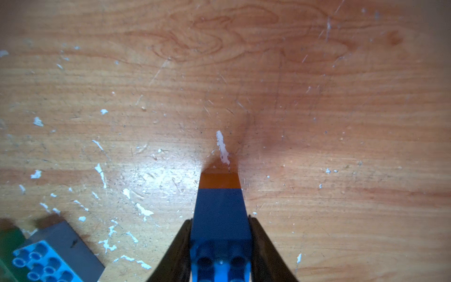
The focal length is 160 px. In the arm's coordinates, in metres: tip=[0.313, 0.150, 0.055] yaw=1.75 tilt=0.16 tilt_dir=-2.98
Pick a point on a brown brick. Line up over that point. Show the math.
Brown brick: at (219, 180)
Where the gripper would land: (221, 227)
Offset right in the picture ≈ -0.002 m
Offset up in the picture ≈ 0.010 m
Picture right, in the arm's axes = (cos(yaw), sin(yaw)) = (cos(1.75), sin(1.75)) = (-0.178, 0.984)
Picture up, in the arm's axes = (-sin(yaw), cos(yaw)) = (-0.984, -0.178)
Move = offset right * picture right + offset up * picture up = -0.002 * (-0.178, 0.984) + 0.010 * (-0.984, -0.178) = (-0.009, -0.004) m
Target = tip + move = (0.313, 0.150) + (-0.009, -0.004) = (0.304, 0.146) m
Distance to move = sqrt((-0.009)^2 + (-0.004)^2) = 0.010 m
Already lined up (within 0.02 m)? 0.010 < 0.02, so yes
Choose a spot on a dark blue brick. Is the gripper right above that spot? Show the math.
Dark blue brick: at (220, 209)
Where the gripper would land: (221, 227)
Offset right in the picture ≈ -0.001 m
Offset up in the picture ≈ 0.009 m
Picture right, in the arm's axes = (cos(yaw), sin(yaw)) = (cos(1.75), sin(1.75)) = (-0.178, 0.984)
Picture up, in the arm's axes = (-sin(yaw), cos(yaw)) = (-0.984, -0.178)
Move = offset right * picture right + offset up * picture up = -0.001 * (-0.178, 0.984) + 0.009 * (-0.984, -0.178) = (-0.009, -0.003) m
Target = tip + move = (0.313, 0.150) + (-0.009, -0.003) = (0.304, 0.147) m
Distance to move = sqrt((-0.009)^2 + (-0.003)^2) = 0.009 m
Lined up (within 0.02 m)? 0.009 < 0.02, so yes
